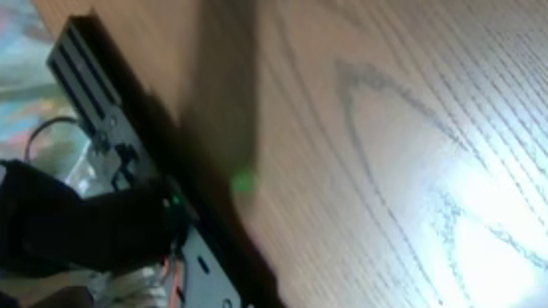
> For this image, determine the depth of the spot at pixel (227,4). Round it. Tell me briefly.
That's 50 cm.
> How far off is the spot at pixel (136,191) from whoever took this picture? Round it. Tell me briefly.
It's 52 cm away.
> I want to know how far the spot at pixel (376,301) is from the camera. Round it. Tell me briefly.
It's 44 cm away.
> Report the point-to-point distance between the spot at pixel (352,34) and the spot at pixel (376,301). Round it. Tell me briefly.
About 18 cm, straight-line.
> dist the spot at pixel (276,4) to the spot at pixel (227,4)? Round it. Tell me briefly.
About 5 cm, straight-line.
